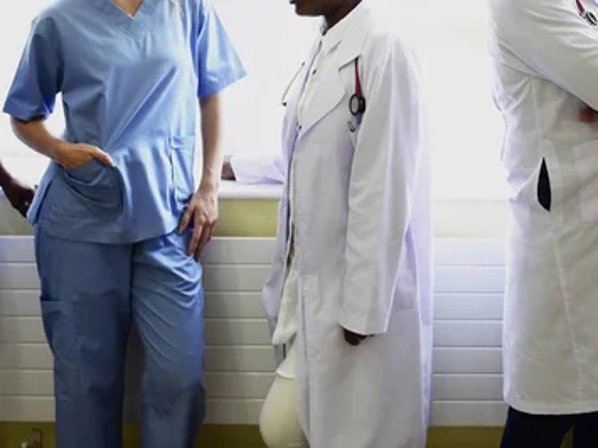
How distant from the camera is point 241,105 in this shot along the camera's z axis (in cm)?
261

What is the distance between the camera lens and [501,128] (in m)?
2.56

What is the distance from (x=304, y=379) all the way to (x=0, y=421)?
1031 millimetres

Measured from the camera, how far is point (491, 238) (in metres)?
2.35

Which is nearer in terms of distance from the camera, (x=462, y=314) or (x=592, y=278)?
(x=592, y=278)

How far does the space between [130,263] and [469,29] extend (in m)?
1.04

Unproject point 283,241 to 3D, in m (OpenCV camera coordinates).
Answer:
(-0.03, 0.03, 1.96)

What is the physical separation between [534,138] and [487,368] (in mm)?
693

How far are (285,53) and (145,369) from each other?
0.89 m

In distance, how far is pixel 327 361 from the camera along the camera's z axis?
1839 millimetres

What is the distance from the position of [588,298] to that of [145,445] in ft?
3.30

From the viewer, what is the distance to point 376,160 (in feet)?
5.74

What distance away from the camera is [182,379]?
2144 millimetres

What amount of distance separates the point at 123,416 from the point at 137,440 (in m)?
0.15

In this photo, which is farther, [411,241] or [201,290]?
[201,290]

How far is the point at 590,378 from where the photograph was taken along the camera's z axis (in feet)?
6.16

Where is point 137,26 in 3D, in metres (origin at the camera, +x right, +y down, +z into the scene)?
(-0.33, -0.40, 2.06)

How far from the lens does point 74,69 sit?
2040 mm

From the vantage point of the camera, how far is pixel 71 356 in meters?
2.13

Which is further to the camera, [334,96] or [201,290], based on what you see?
[201,290]

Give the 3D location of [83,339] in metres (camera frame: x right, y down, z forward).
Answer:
(-0.45, 0.24, 2.12)
